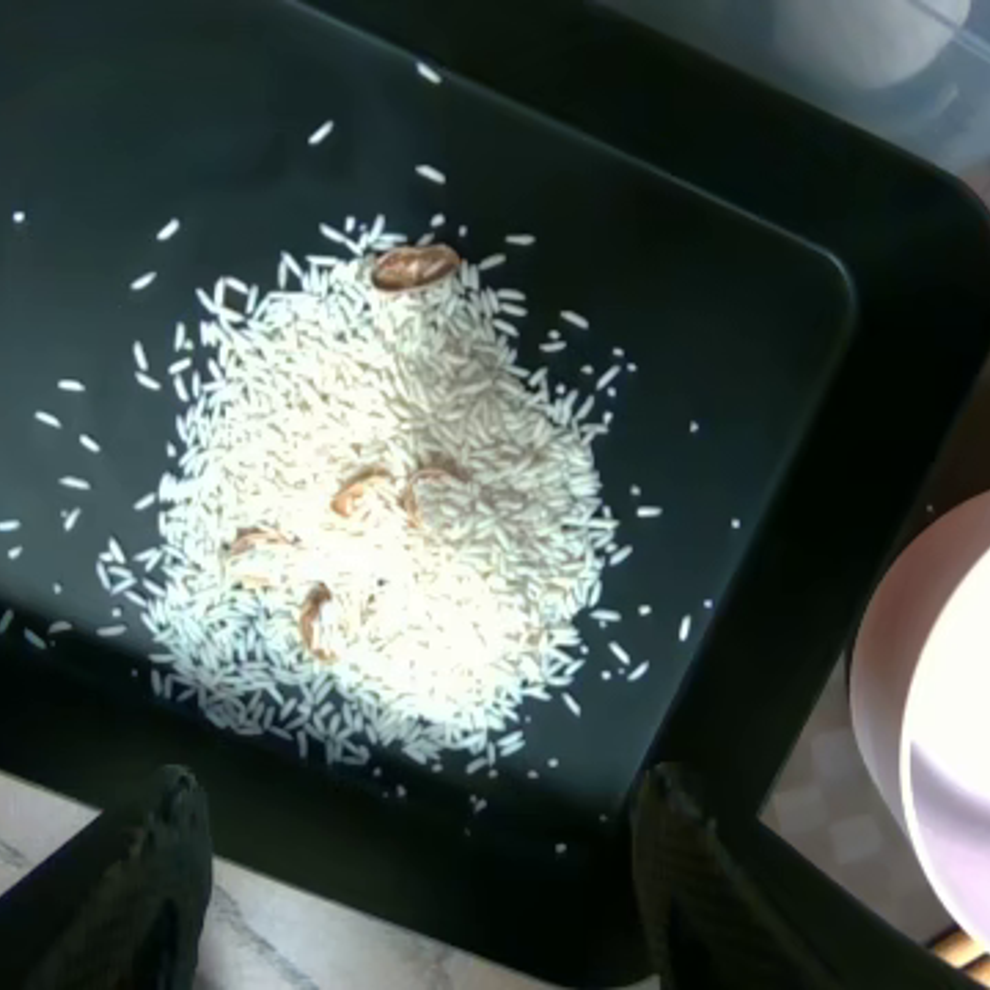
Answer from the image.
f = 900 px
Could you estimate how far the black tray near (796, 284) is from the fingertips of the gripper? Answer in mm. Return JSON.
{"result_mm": 173}
